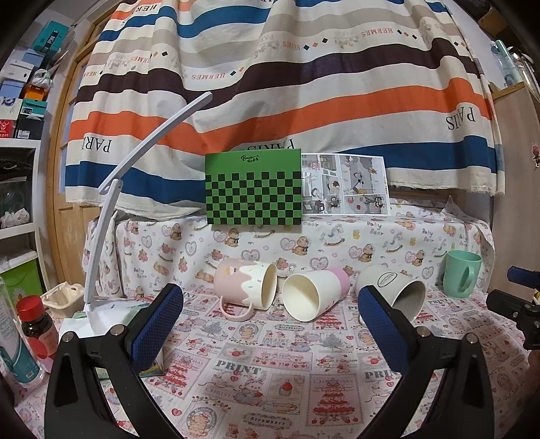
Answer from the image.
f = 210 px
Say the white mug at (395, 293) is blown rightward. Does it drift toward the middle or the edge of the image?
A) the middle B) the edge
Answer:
B)
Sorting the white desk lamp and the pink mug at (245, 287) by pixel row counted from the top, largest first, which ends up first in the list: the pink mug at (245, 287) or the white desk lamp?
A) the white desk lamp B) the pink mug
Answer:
B)
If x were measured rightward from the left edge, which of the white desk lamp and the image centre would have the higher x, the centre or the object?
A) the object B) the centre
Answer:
B)
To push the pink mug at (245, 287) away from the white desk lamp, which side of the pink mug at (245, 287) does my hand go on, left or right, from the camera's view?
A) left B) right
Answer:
A)
